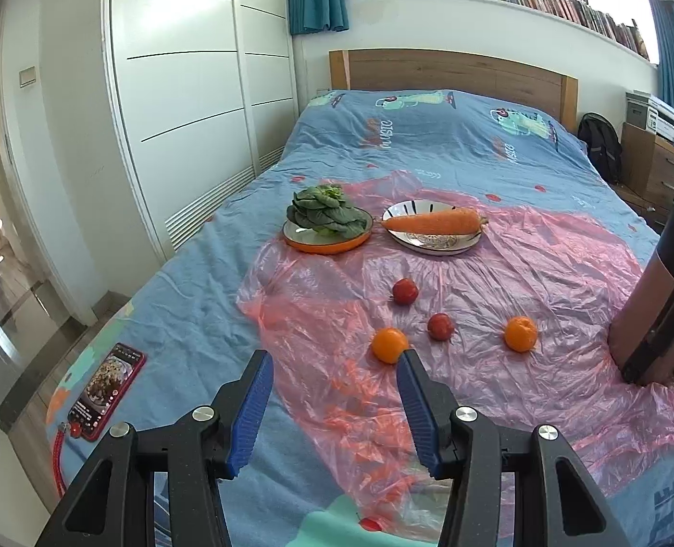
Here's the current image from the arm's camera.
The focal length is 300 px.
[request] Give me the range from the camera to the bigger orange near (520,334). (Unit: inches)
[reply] 11.9 inches
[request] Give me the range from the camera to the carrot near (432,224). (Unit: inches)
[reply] 19.8 inches
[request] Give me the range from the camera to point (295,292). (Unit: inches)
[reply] 16.1 inches
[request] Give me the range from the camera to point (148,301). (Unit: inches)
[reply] 17.7 inches
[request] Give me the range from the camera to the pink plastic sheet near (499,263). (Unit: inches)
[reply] 17.2 inches
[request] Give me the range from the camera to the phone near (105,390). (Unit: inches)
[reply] 11.7 inches
